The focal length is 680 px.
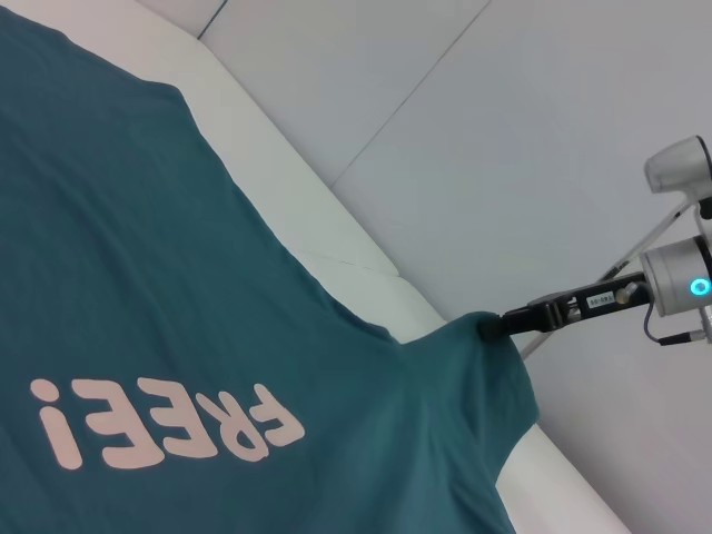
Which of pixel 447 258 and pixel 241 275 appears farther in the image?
pixel 447 258

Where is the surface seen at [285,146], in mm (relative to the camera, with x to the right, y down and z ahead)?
(-94, -188, 1018)

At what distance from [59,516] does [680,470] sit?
71.1 cm

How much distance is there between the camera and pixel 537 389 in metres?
0.851

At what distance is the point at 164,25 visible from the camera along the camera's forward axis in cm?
104.5

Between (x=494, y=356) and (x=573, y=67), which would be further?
(x=573, y=67)

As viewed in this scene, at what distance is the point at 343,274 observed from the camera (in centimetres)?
75.0

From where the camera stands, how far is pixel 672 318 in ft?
2.560

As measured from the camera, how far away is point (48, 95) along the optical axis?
0.551 m

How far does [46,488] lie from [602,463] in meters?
0.699

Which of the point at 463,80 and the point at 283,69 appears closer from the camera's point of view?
the point at 463,80

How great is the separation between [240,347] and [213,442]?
0.104 m

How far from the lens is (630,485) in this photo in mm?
794

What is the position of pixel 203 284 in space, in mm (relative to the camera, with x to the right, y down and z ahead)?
(-105, 9, 492)

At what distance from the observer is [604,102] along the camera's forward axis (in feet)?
2.709

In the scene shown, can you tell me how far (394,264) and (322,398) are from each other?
49.2 cm

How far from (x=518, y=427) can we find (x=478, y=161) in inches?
15.49

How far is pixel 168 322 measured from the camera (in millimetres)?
421

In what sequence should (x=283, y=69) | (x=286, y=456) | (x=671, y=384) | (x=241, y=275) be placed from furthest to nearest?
(x=283, y=69) → (x=671, y=384) → (x=241, y=275) → (x=286, y=456)

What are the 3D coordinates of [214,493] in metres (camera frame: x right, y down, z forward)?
(-0.066, 0.109, 0.334)

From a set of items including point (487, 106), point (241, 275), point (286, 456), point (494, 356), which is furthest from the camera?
point (487, 106)

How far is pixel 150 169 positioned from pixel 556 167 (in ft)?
1.673

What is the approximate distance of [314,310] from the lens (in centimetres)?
59.4
